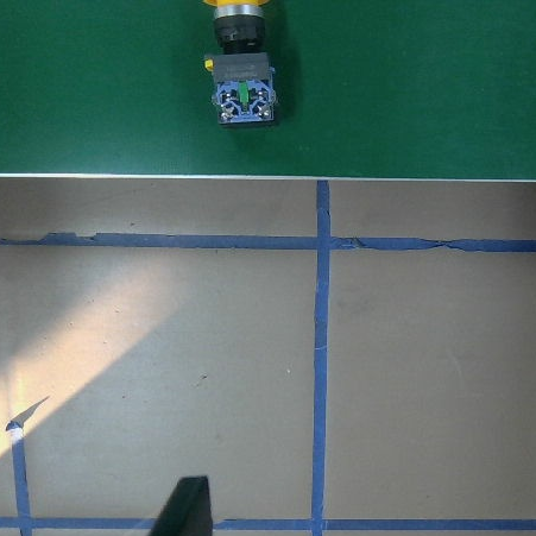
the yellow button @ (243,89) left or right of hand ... left
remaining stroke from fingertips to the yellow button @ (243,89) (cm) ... 17.2
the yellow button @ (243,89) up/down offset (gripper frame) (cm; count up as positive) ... 15.1
